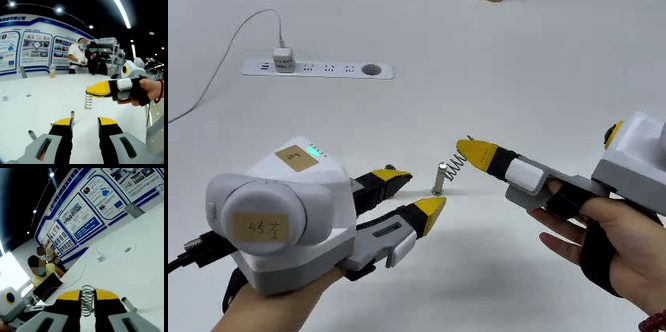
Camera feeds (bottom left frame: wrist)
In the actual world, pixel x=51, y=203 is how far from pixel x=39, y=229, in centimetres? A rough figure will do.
165
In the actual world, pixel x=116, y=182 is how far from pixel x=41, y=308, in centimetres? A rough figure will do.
223
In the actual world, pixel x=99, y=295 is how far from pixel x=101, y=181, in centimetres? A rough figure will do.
229
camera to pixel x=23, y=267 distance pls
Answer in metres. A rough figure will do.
4.12
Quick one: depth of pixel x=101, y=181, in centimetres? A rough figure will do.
173
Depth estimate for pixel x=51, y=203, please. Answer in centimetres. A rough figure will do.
287
